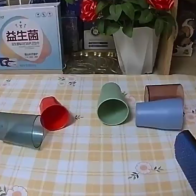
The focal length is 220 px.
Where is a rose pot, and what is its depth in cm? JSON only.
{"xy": [136, 50], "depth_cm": 68.0}
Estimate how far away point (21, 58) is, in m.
0.795
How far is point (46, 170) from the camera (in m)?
0.383
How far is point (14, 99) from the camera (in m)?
0.594
